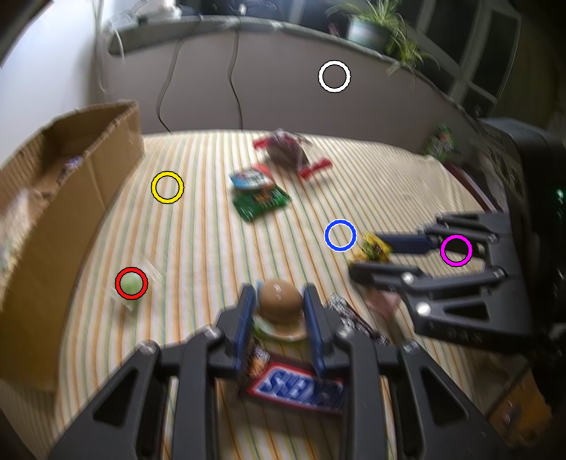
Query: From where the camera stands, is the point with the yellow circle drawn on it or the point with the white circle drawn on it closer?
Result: the point with the yellow circle drawn on it
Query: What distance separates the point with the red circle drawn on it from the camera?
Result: 106 millimeters
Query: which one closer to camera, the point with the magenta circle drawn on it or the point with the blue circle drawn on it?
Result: the point with the magenta circle drawn on it
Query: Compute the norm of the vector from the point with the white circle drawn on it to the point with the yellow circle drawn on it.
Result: 560 millimeters
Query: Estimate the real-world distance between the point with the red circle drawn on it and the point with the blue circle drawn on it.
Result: 160 millimeters
